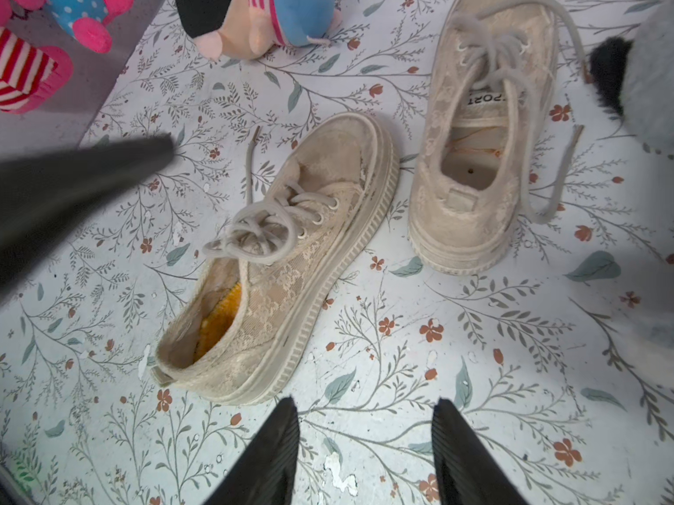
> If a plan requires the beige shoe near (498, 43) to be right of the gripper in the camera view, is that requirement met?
yes
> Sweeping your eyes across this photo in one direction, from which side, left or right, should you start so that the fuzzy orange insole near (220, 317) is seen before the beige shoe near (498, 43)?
left
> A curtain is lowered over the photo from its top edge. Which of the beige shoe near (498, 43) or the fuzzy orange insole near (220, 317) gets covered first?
the beige shoe
